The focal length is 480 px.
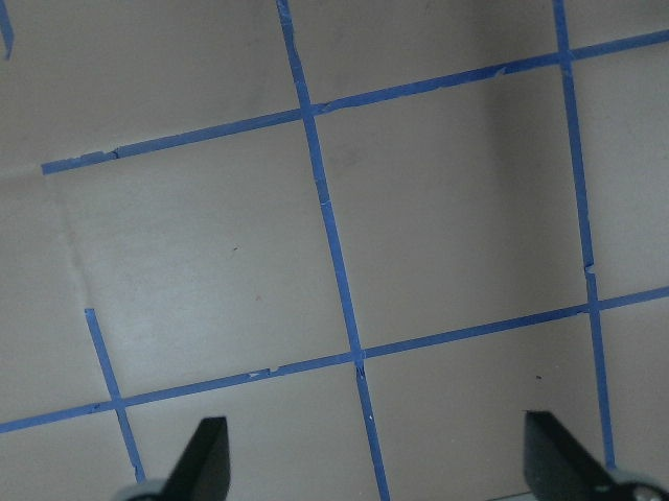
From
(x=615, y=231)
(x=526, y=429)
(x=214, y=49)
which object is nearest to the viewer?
(x=526, y=429)

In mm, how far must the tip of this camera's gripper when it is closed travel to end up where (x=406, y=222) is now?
316

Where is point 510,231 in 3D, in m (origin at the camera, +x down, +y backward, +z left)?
(-0.016, -0.464, -0.163)

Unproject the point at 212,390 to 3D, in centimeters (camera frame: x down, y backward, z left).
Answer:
(14.5, -48.8, 12.9)

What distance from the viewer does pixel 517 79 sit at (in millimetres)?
438

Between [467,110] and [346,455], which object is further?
[346,455]

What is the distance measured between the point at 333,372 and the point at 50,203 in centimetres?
31.5

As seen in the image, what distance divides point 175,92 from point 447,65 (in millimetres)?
247

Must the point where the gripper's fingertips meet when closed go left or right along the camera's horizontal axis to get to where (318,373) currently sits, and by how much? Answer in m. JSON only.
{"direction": "left", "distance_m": 0.033}

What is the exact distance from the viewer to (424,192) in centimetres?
45.6

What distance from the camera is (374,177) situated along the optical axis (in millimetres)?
452

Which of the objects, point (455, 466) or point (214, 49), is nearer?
point (214, 49)

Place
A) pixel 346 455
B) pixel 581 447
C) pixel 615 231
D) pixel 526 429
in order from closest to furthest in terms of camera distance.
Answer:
pixel 581 447, pixel 526 429, pixel 615 231, pixel 346 455

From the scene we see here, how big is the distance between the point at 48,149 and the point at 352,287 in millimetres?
310

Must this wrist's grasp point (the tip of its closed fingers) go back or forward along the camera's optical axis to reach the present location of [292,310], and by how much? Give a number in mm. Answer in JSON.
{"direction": "forward", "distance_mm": 315}

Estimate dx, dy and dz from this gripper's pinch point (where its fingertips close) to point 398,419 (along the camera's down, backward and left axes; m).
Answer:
(0.117, -0.338, -0.049)

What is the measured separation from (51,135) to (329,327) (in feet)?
1.031

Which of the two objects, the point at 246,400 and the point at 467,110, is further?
the point at 246,400

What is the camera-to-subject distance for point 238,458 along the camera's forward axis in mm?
503

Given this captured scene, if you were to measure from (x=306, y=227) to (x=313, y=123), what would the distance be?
96 mm

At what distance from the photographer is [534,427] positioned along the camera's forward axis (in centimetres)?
13.7

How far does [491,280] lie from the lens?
47.2cm

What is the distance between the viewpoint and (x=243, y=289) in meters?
0.470

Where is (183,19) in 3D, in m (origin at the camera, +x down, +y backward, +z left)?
(-0.201, -0.424, 0.138)

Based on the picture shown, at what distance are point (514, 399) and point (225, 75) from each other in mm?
424

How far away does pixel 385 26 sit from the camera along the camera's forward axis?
427 millimetres

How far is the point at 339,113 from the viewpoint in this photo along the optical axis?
441mm
